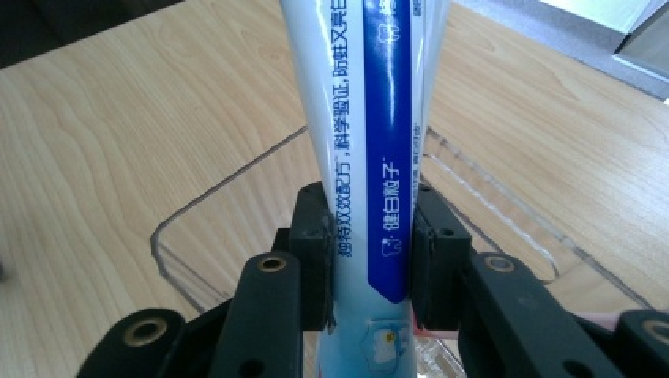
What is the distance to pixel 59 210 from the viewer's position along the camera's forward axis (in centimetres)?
23.9

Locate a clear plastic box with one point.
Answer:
(220, 189)

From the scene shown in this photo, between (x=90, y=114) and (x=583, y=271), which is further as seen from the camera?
(x=90, y=114)

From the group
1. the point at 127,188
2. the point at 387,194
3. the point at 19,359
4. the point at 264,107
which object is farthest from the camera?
the point at 264,107

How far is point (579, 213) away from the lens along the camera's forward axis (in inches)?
8.64

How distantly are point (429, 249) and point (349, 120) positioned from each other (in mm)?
34

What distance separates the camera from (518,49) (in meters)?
0.316

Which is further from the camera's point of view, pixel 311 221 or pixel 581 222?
pixel 581 222

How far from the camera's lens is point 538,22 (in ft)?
4.448

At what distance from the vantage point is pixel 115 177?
25.3 centimetres

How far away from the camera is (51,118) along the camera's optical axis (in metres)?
0.293

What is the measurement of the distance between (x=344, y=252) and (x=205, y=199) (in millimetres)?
179

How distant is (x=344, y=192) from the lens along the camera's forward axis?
3.21 inches

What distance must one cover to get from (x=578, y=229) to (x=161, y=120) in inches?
12.45

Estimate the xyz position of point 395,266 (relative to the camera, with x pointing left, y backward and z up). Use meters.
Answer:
(-0.015, -0.084, -0.019)

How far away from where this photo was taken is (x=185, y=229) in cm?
22.5

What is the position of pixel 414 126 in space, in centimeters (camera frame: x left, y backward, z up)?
(-1.8, -7.8, 1.4)

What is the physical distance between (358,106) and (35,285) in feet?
0.797
